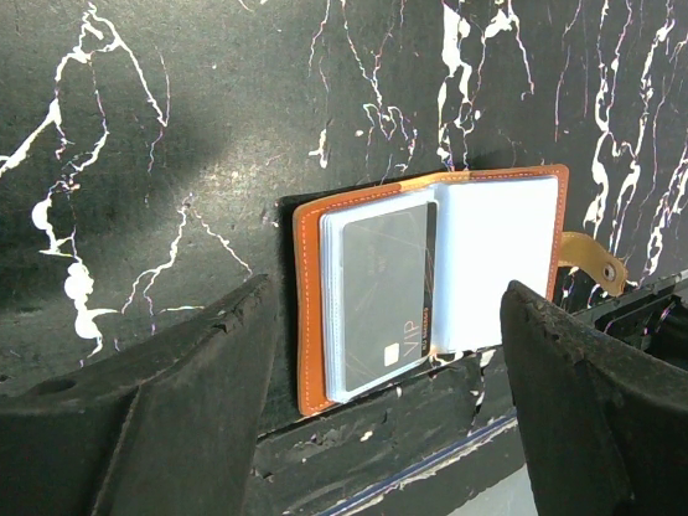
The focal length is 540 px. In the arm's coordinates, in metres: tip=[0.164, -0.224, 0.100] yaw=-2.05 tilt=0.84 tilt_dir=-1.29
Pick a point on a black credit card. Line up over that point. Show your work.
Black credit card: pixel (379, 293)
Where the gripper would land: (254, 212)
Offset right in the picture ≈ 0.051 m
Offset up in the picture ≈ -0.046 m
Picture right, in the arm's axes = (cos(yaw), sin(yaw)) = (cos(-2.05), sin(-2.05)) = (-0.461, -0.887)
Picture up, in the arm's axes = (-sin(yaw), cos(yaw)) = (0.887, -0.461)
Move = offset right × picture right + offset up × picture up = 0.051 × (-0.461, -0.887) + (-0.046) × (0.887, -0.461) = (-0.064, -0.024) m
New position = tip + move = (0.164, -0.224) + (-0.064, -0.024) = (0.100, -0.248) m
Length of the move = √((-0.064)² + (-0.024)²) = 0.068 m
Lined up before the move (within 0.02 m)? 0.068 ≥ 0.02, so no
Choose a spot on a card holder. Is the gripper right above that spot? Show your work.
Card holder: pixel (439, 282)
Where the gripper would land: (254, 212)
Offset right in the picture ≈ 0.089 m
Offset up in the picture ≈ -0.052 m
Picture right, in the arm's axes = (cos(yaw), sin(yaw)) = (cos(-2.05), sin(-2.05)) = (-0.461, -0.887)
Picture up, in the arm's axes = (-sin(yaw), cos(yaw)) = (0.887, -0.461)
Move = offset right × picture right + offset up × picture up = 0.089 × (-0.461, -0.887) + (-0.052) × (0.887, -0.461) = (-0.087, -0.055) m
New position = tip + move = (0.164, -0.224) + (-0.087, -0.055) = (0.077, -0.279) m
Length of the move = √((-0.087)² + (-0.055)²) = 0.103 m
Lined up (within 0.02 m)? 0.103 ≥ 0.02, so no
